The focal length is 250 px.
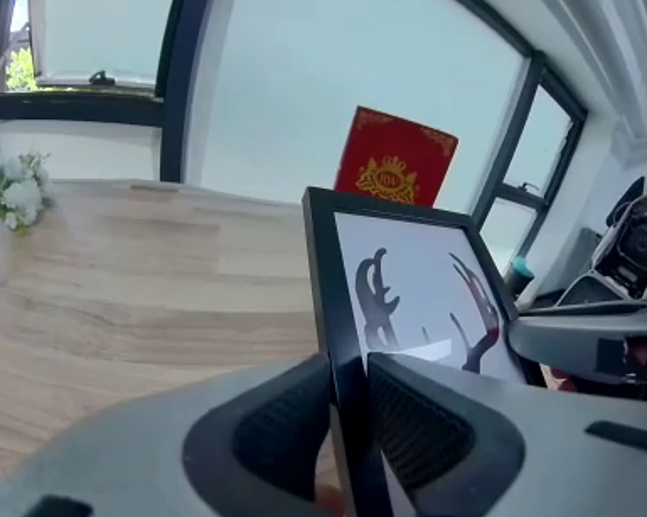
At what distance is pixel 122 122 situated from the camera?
677 millimetres

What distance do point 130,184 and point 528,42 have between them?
192.3 cm

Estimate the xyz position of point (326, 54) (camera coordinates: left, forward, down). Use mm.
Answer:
(3, 792, -777)

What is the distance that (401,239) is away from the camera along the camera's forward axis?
154mm

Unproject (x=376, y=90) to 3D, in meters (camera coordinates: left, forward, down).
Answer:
(-0.217, 0.917, -0.712)

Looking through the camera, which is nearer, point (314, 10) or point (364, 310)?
point (364, 310)

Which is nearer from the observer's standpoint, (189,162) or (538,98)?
(189,162)

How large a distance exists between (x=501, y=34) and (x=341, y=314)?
1.662 metres

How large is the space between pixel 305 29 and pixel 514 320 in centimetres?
107.6

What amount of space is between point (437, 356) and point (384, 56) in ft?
3.787

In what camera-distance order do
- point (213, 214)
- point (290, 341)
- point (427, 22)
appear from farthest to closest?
1. point (427, 22)
2. point (213, 214)
3. point (290, 341)

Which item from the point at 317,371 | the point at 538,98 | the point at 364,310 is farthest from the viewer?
the point at 538,98

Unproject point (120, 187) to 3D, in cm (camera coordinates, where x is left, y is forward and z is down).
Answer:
(48.5, 50.5, -15.5)

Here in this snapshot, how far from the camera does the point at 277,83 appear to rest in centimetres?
81.5

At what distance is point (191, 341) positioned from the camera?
0.850 feet

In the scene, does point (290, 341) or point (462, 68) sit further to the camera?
point (462, 68)

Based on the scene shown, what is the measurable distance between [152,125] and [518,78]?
1.853m

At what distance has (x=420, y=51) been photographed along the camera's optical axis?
851mm

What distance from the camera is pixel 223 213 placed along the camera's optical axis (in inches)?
20.82

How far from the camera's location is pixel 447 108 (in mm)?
1038

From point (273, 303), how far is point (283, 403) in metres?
0.265

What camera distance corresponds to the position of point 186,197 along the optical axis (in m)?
0.545

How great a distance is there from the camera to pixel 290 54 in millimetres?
764
